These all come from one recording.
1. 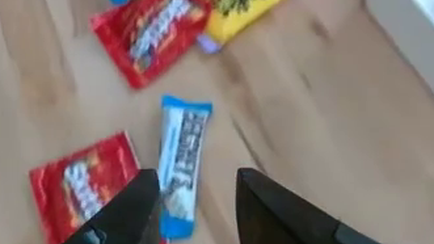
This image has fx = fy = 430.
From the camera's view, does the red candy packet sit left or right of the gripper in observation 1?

Left.

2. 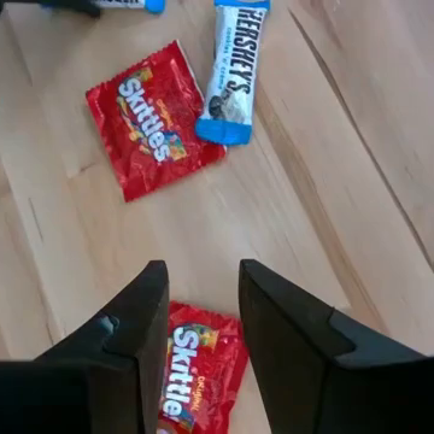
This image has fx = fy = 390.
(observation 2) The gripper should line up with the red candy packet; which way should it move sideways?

Left.

